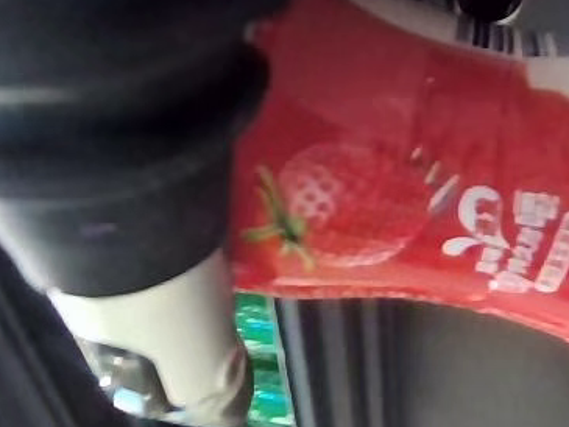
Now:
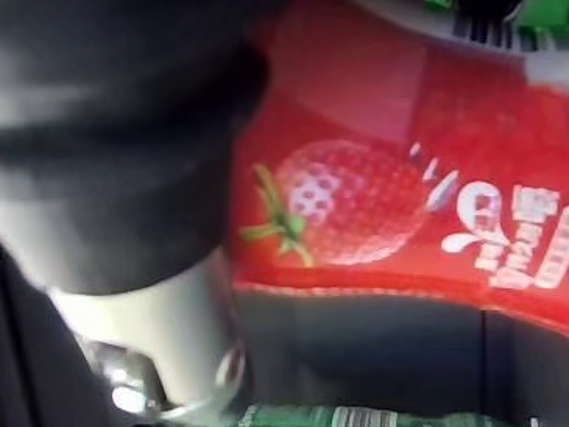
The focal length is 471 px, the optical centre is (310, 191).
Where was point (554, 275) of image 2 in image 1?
moved
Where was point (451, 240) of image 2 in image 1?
moved
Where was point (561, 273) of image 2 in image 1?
moved
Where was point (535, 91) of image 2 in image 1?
moved
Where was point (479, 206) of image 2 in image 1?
moved
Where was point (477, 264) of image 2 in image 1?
moved
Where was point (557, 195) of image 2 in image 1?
moved
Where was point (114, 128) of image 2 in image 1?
on the gripper
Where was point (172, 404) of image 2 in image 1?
on the gripper
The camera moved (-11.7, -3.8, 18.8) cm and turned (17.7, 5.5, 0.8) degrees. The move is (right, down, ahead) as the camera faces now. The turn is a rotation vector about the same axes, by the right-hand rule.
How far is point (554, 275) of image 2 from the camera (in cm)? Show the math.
Same point in image 1: it moved, so can't triangulate
Depth ≈ 7.8 cm
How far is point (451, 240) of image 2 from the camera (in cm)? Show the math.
Same point in image 1: it moved, so can't triangulate
Depth ≈ 7.8 cm
